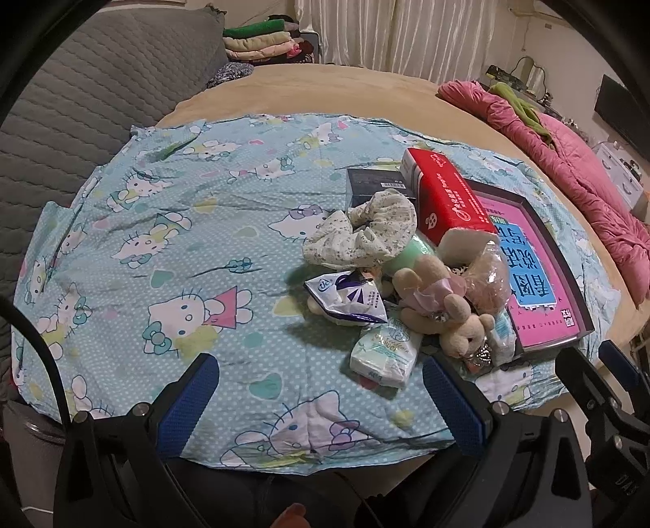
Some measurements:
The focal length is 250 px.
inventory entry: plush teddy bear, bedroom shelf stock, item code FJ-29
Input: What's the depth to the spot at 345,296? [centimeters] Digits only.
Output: 19.4
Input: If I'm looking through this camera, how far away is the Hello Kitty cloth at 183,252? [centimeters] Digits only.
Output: 27.0
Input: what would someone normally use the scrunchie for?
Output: it's used to tie back hair.
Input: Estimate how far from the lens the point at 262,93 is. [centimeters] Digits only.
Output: 66.8
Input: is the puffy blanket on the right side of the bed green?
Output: no, it's pink.
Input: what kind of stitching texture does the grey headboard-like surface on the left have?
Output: it has a quilted texture with wavy stitched lines.
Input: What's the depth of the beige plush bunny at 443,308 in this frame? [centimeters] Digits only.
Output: 17.9
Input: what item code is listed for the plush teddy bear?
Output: FJ-29
